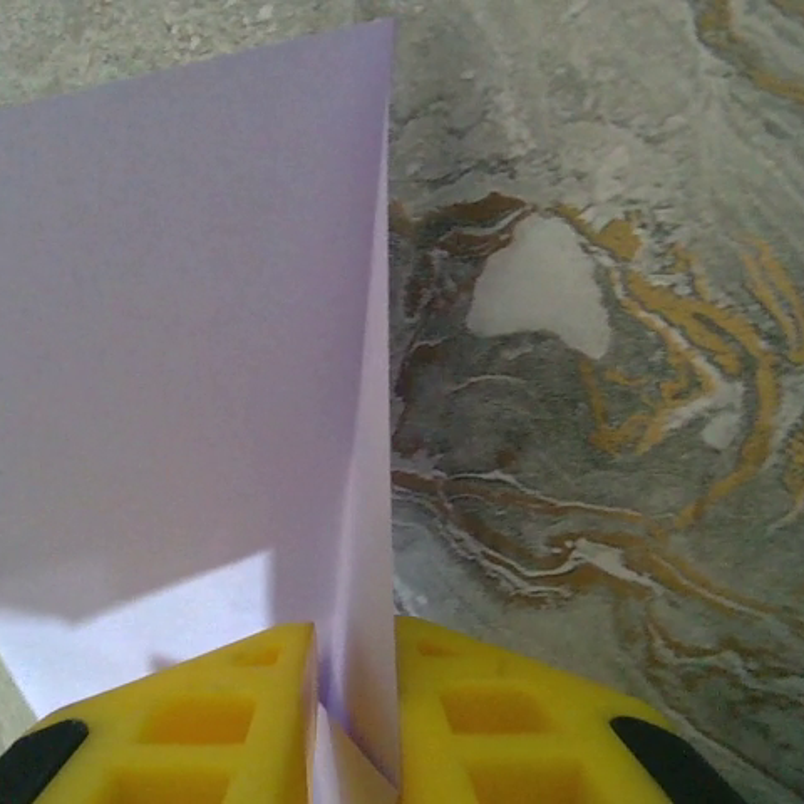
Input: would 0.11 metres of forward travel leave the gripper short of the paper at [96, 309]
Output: No
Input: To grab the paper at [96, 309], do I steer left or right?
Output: Left
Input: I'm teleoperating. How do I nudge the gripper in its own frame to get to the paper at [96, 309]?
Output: 0.049 metres left, 0.034 metres up, 0.054 metres forward
